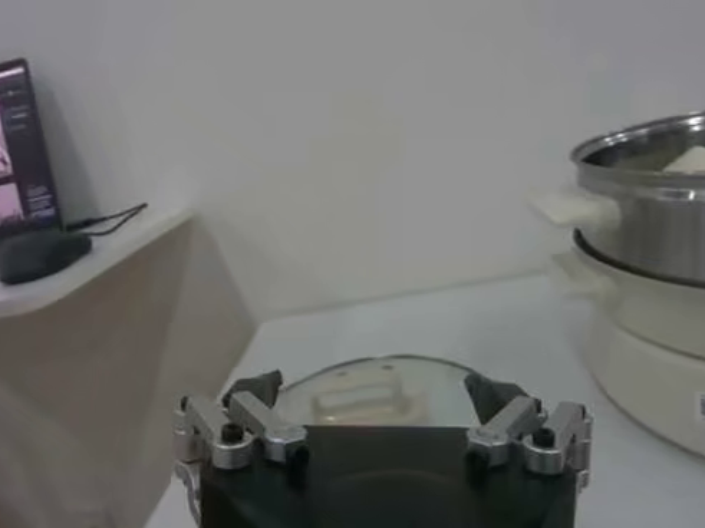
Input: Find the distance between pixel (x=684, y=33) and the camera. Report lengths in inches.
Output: 23.3 in
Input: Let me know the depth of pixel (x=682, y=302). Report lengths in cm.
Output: 30.8 cm
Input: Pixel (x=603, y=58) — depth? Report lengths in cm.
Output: 61.2 cm
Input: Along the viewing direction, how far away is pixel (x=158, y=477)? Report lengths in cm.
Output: 91.4 cm
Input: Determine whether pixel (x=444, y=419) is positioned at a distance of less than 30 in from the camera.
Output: yep
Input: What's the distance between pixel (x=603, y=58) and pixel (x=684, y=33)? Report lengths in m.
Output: 0.098 m
